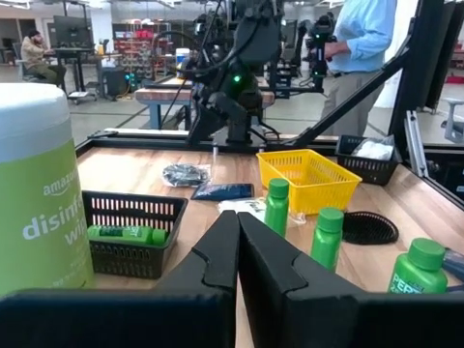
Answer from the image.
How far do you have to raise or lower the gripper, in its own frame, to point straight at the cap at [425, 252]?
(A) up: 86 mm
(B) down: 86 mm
(B)
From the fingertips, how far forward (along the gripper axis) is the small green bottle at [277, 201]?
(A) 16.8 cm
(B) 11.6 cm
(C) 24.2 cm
(C)
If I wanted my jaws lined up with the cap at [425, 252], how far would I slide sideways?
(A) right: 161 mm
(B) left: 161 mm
(A)
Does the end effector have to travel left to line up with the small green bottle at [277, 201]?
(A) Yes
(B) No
(B)
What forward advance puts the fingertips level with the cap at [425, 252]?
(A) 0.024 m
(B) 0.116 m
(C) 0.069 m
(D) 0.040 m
(B)
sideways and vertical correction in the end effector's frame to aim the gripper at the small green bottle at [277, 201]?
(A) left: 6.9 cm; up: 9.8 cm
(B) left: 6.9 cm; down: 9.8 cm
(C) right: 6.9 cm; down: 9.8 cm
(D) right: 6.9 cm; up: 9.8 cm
(C)
